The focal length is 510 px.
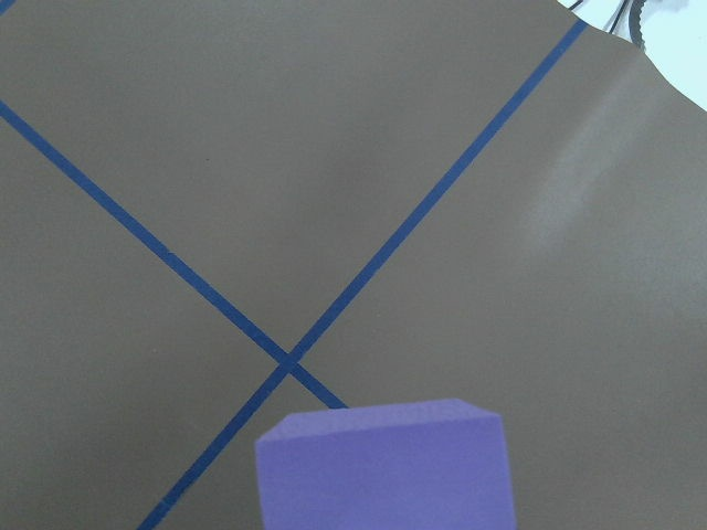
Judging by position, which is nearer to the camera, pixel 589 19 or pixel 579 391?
pixel 579 391

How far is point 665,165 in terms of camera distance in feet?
1.427

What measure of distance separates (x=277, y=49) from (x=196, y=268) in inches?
8.05

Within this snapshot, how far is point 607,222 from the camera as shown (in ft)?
1.397

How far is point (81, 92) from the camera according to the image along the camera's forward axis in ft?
1.439

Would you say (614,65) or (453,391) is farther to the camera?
(614,65)

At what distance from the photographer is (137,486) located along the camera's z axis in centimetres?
38.4

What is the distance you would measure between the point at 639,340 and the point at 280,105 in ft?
1.158

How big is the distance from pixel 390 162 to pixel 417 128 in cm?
3.8

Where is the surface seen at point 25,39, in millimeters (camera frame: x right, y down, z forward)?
(-287, -200, 446)

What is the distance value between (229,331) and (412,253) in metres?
0.160

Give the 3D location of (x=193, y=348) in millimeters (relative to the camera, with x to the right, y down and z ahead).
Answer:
(-125, 64, 403)

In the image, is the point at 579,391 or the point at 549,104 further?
the point at 549,104

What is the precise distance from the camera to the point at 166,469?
387 mm

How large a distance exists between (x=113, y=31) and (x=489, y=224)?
36.7cm

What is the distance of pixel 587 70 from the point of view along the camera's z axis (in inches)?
17.69

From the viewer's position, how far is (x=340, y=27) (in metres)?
0.453

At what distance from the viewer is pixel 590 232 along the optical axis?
42.4cm

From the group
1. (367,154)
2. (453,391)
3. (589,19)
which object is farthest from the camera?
(589,19)

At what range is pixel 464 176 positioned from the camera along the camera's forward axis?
1.413ft

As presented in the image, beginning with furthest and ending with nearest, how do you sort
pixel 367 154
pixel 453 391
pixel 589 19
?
pixel 589 19 > pixel 367 154 > pixel 453 391

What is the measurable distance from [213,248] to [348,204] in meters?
0.116

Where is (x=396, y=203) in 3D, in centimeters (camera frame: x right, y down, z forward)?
(3.5, -5.3, 42.6)
